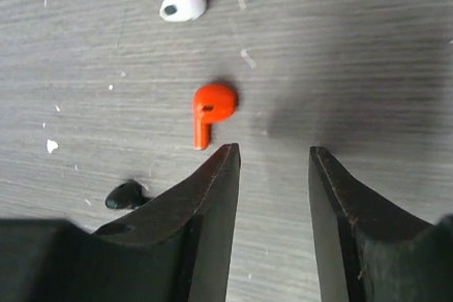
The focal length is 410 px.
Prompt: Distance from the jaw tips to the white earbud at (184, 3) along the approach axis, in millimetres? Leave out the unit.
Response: 36

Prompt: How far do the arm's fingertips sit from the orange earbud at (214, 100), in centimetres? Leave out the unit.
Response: 3.0

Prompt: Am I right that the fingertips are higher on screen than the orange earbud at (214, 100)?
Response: no

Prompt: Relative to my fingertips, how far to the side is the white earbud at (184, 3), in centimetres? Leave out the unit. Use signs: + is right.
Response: -3.1

